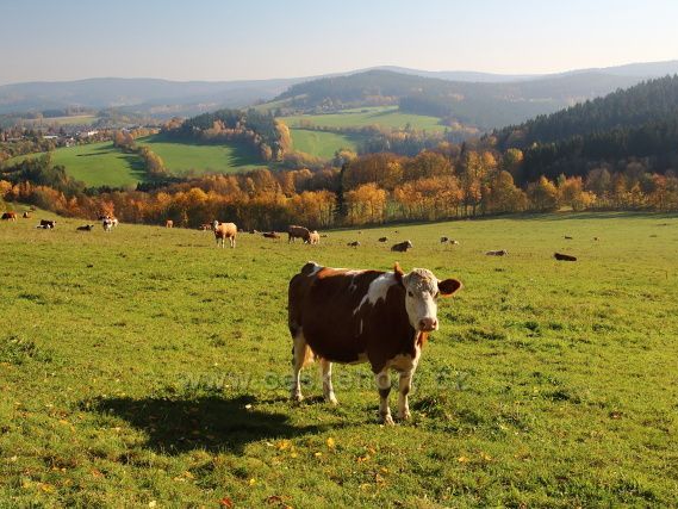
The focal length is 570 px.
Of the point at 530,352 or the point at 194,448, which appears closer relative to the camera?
the point at 194,448

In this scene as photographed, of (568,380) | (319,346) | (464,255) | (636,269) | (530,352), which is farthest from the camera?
(464,255)

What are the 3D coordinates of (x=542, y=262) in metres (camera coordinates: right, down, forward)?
(13.34, 0.55, 37.58)

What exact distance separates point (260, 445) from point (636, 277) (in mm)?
27160

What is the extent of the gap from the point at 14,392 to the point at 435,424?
8502mm

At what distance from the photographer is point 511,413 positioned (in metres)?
12.0

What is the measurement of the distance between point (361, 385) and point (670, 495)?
6.69 m

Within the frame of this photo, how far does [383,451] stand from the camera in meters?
9.90

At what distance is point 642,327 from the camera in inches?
813

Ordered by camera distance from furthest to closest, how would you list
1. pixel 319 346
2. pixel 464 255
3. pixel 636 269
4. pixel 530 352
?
pixel 464 255
pixel 636 269
pixel 530 352
pixel 319 346

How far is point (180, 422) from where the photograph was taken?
10.7 metres

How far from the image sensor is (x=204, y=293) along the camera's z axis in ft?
75.8

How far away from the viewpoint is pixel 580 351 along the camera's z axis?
17.8 meters

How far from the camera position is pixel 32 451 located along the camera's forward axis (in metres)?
8.66

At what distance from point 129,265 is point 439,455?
21583mm

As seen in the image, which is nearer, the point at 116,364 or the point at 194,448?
the point at 194,448

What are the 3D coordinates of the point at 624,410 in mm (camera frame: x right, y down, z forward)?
(6238, 3409, 12574)

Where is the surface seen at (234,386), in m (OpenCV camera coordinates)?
(-2.43, 3.06, 13.05)

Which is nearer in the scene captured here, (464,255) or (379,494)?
(379,494)

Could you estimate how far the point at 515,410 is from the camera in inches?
476

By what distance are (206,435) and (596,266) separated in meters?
31.5

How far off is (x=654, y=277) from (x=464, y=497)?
27032mm

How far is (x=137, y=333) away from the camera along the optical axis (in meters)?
17.4
